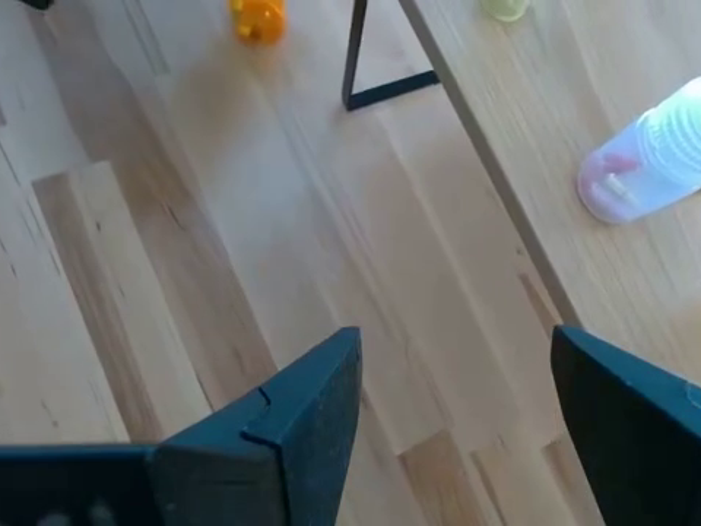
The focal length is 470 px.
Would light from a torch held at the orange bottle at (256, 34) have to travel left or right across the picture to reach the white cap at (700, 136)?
right
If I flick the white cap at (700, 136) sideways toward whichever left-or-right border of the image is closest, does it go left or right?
right
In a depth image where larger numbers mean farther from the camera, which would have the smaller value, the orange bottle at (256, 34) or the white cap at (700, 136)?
the white cap
